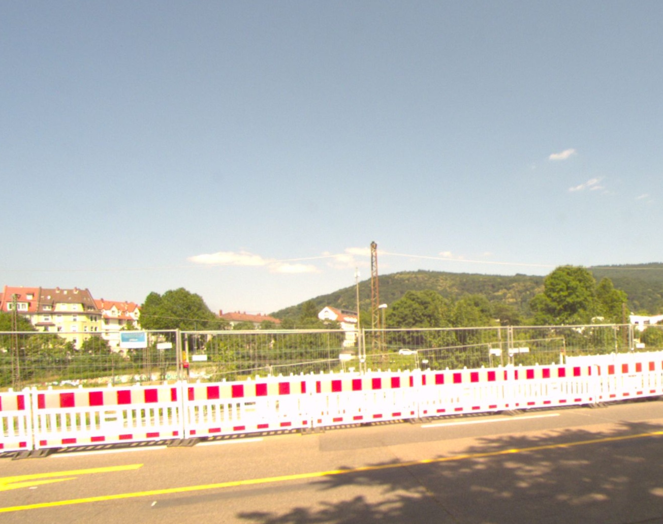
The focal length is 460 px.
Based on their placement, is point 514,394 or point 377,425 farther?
point 514,394

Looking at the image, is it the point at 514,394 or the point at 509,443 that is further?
the point at 514,394

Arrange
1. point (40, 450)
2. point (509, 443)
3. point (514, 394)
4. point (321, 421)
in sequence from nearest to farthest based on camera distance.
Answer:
point (509, 443) < point (40, 450) < point (321, 421) < point (514, 394)

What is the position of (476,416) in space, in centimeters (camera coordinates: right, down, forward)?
(309, 322, 910)

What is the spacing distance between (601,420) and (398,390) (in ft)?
14.8

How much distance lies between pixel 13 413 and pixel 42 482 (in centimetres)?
153

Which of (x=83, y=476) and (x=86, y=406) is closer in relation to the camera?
(x=83, y=476)

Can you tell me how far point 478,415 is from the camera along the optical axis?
908 centimetres

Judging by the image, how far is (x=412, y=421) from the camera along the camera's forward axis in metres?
8.96

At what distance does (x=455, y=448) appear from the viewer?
700 cm

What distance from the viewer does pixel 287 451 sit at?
798cm

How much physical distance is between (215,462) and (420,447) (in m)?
3.33

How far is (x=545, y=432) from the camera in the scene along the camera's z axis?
7.48 metres

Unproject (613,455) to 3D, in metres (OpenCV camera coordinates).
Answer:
(4.14, 2.77, 5.75)

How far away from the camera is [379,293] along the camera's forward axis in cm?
3702

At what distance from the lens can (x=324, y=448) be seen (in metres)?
7.98

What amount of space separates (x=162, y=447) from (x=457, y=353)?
20.3 meters

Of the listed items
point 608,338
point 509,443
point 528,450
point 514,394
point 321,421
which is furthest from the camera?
point 608,338

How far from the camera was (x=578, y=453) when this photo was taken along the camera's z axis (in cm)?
604

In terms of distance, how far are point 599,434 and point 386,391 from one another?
4.14 meters

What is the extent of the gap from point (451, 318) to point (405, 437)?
19257 mm

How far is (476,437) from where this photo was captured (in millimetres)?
7615

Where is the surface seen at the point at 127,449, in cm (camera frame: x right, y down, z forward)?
(-328, 313, 823)
